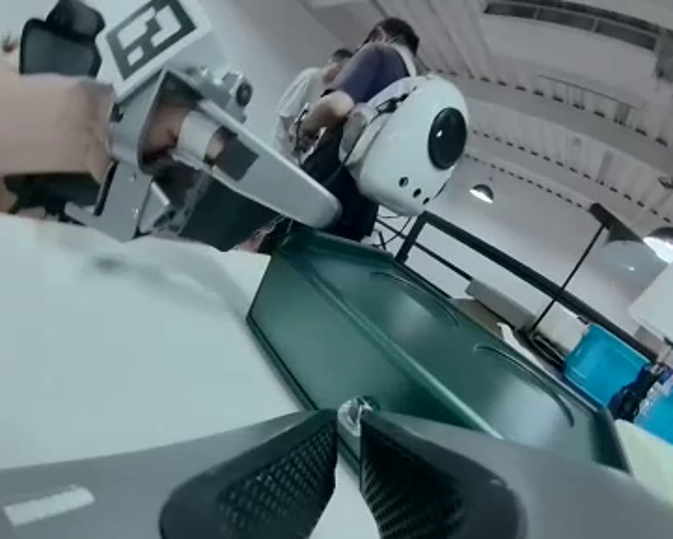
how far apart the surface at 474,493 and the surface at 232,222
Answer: 0.194m
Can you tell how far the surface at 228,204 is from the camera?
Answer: 0.184m
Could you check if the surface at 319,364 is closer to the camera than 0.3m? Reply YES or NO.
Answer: YES
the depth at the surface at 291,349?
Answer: 0.173m
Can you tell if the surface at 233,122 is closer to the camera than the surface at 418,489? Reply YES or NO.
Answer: NO
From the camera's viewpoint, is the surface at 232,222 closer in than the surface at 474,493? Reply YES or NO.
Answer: NO
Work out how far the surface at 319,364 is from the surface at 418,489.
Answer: 0.093m
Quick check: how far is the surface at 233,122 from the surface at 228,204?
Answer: 0.060m
